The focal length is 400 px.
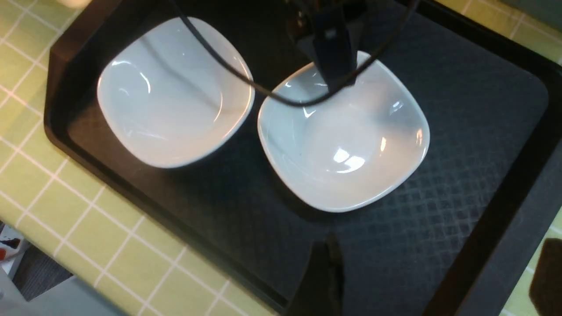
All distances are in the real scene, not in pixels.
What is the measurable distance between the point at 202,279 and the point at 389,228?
0.546 ft

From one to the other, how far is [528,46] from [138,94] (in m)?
0.36

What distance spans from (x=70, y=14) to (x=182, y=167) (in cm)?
21.2

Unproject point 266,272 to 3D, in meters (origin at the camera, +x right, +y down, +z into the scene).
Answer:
(-0.019, 0.092, 0.340)

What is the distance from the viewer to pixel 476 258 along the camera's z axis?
31.9cm

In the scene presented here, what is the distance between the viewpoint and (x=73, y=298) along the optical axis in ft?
2.08

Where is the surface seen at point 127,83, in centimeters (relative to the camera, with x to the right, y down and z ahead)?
(-14.9, -7.5, 36.9)

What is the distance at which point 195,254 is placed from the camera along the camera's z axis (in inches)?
13.84

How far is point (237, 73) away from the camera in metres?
0.36

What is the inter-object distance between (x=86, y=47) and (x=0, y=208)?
0.17m

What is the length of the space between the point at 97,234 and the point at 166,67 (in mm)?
167

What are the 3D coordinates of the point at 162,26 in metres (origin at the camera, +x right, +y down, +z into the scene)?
(-0.118, -0.129, 0.371)

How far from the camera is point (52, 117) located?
14.74 inches

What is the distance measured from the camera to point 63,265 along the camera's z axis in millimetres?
363

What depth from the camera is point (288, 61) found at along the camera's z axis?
0.38m

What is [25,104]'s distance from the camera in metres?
0.40

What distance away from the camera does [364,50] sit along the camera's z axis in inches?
14.70

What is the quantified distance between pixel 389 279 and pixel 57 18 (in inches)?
16.45
